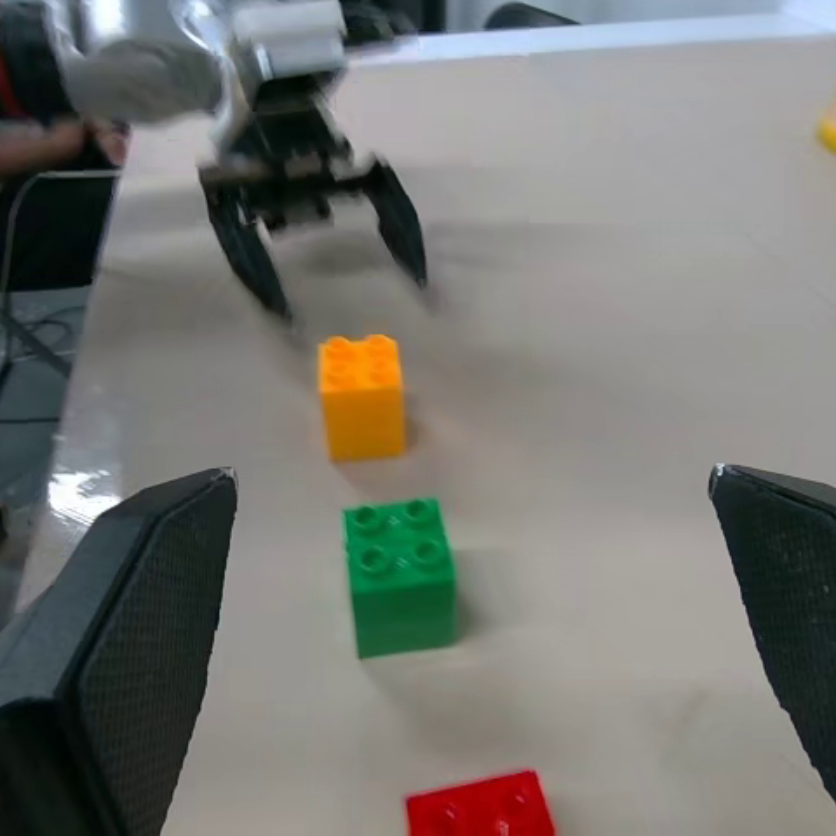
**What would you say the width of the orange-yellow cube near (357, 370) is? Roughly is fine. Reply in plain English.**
It measures about 3 cm.

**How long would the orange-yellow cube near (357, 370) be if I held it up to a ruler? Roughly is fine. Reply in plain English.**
5 cm.

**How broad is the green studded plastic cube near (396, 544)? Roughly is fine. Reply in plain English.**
That'd be about 3 cm.

